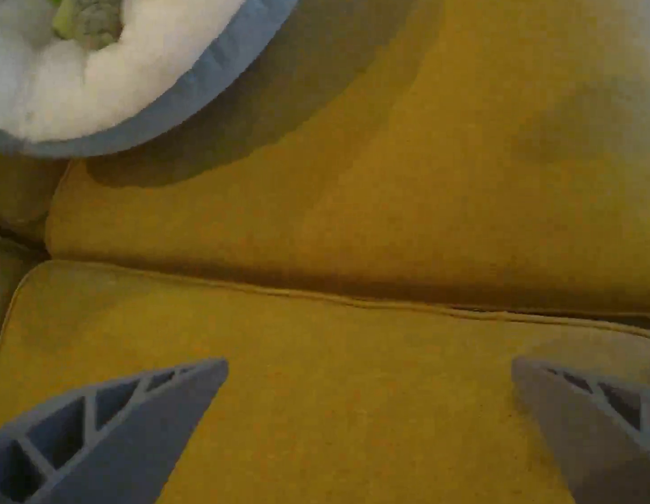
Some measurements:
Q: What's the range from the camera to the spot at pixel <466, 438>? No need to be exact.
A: The spot at pixel <466, 438> sits about 26 cm away.
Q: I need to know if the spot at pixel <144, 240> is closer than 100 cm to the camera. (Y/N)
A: Y
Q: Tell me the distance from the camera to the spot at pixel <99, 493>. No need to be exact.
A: Somewhere near 7 cm.
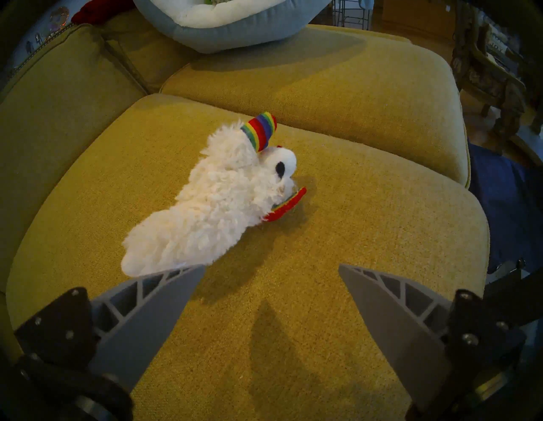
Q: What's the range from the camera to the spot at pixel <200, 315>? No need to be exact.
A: The spot at pixel <200, 315> sits about 16 cm away.
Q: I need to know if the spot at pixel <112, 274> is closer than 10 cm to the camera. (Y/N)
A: N
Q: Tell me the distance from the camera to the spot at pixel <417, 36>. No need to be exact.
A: Somewhere near 257 cm.
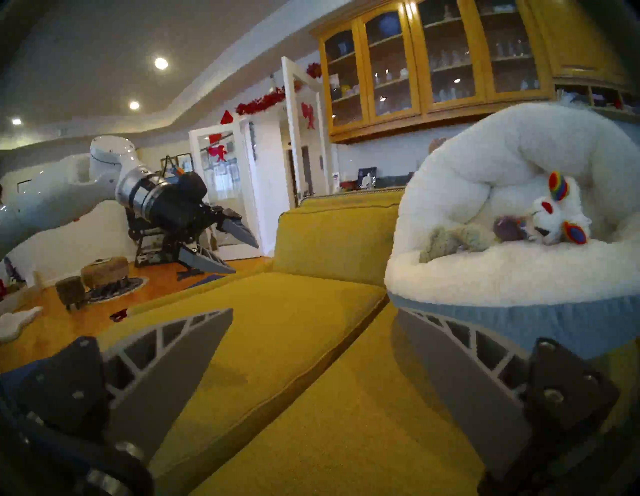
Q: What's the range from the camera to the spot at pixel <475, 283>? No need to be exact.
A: The spot at pixel <475, 283> sits about 26 cm away.
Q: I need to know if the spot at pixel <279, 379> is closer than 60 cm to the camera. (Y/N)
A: Y
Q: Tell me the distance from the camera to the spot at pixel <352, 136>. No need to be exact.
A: Somewhere near 207 cm.
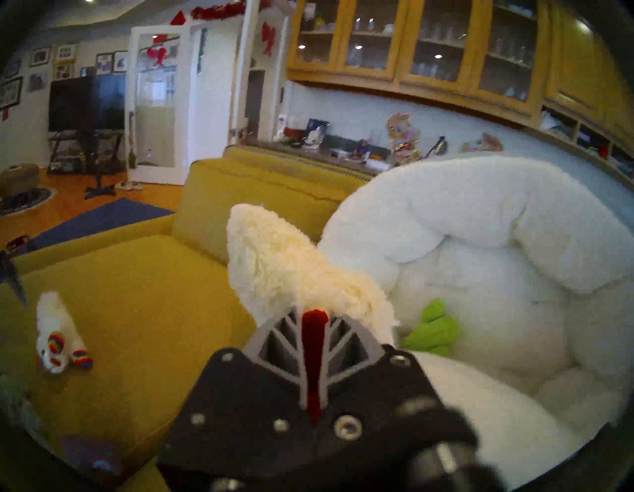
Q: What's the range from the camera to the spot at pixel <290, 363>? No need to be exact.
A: The spot at pixel <290, 363> sits about 8 cm away.
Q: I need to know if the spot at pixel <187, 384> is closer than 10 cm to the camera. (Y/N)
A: N
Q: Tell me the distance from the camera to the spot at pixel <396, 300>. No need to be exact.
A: Somewhere near 43 cm.
